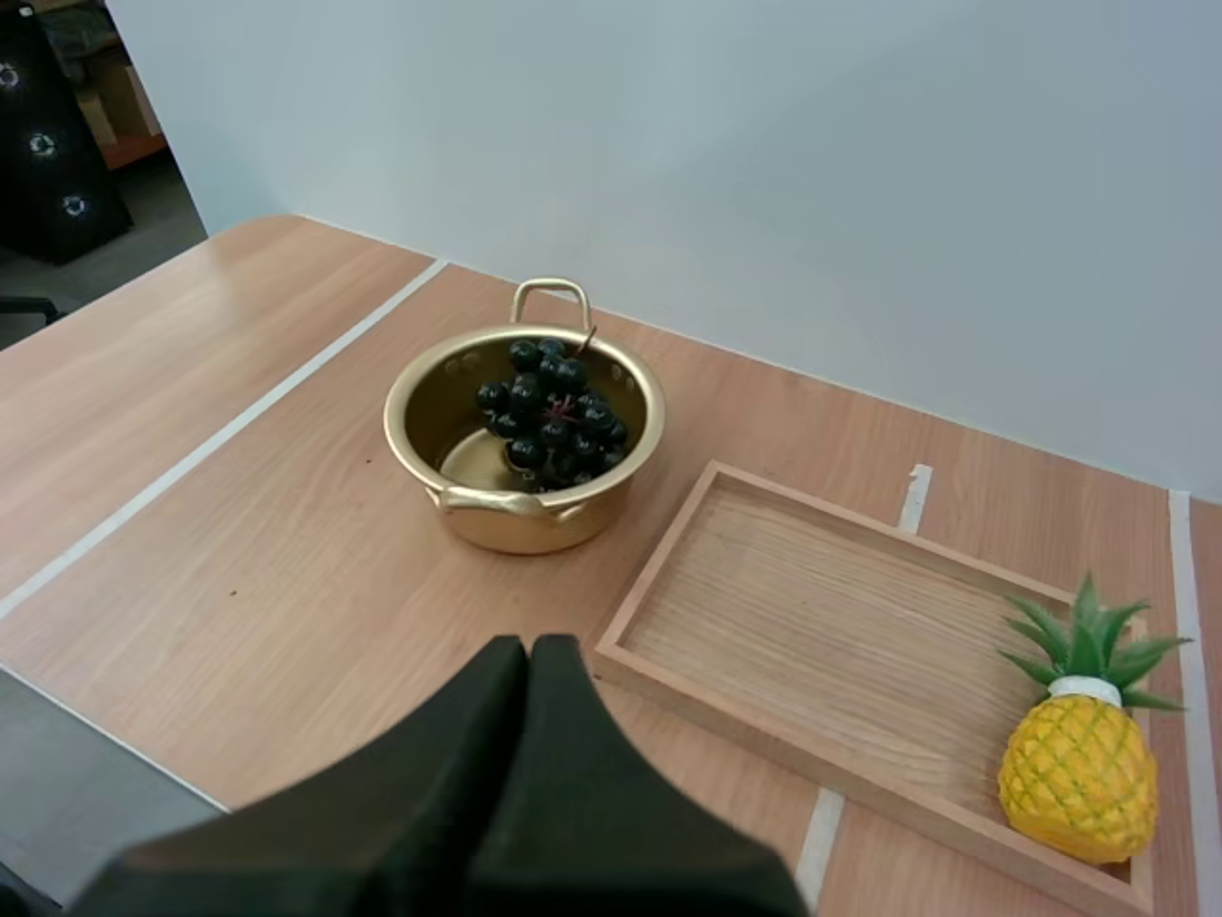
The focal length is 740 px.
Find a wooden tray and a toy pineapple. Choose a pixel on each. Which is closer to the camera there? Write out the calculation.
Wooden tray: at (804, 629), depth ≈ 41.2 cm
Toy pineapple: at (1079, 772), depth ≈ 30.3 cm
Comparison: 30.3 < 41.2
Closer to the camera: toy pineapple
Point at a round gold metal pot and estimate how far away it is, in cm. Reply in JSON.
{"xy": [440, 438], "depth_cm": 49.2}
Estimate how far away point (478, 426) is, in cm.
51.8
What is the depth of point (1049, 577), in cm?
45.4
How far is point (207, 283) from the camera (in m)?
0.644
